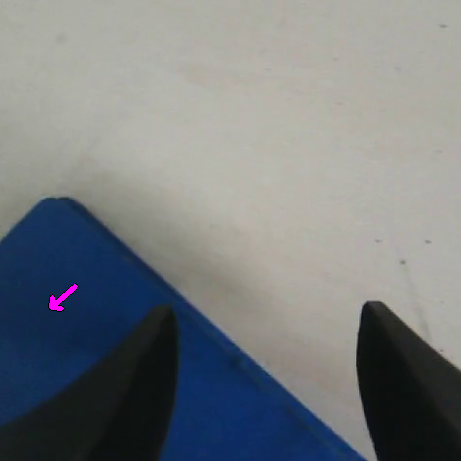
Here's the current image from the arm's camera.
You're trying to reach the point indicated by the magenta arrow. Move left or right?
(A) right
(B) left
B

